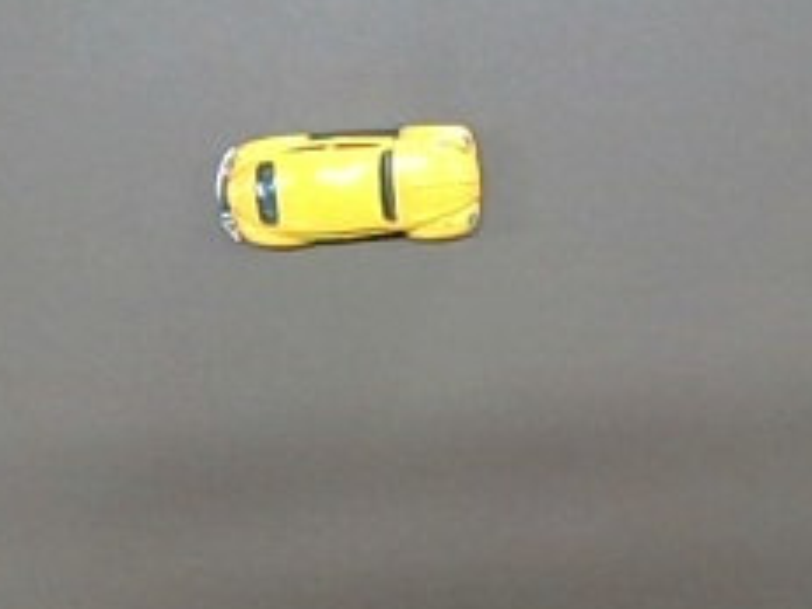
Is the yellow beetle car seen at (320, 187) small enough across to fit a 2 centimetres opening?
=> No
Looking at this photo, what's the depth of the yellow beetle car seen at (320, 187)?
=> 54.7 centimetres
